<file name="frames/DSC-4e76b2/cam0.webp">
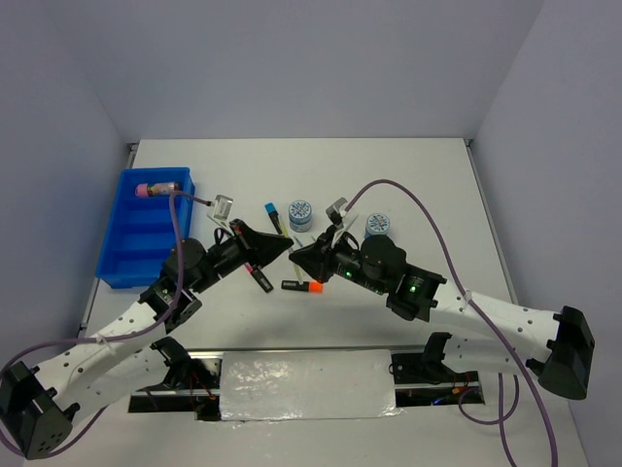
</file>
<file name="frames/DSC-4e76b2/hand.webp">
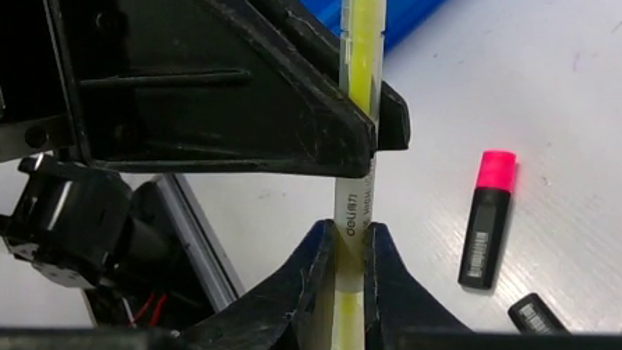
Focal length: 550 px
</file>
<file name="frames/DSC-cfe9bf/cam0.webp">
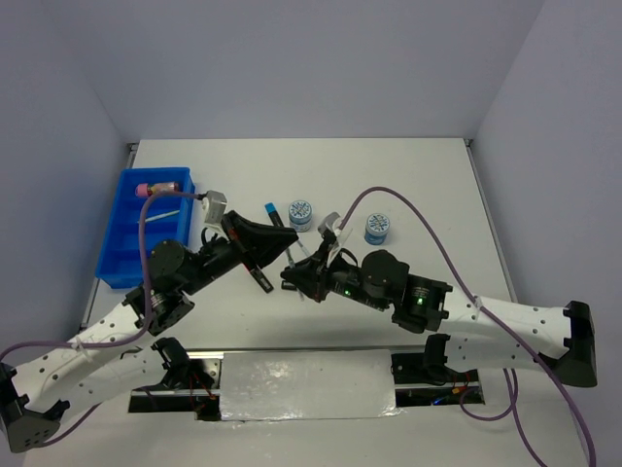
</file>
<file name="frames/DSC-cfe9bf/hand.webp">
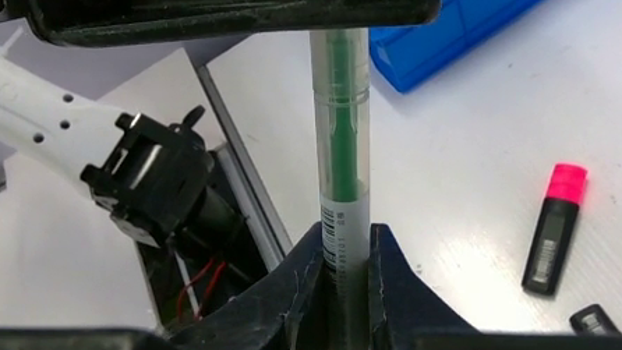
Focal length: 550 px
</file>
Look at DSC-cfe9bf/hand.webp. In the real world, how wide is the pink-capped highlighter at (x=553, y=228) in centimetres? 2.7
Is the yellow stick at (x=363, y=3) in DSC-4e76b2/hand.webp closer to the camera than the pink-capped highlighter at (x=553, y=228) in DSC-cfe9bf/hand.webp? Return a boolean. True
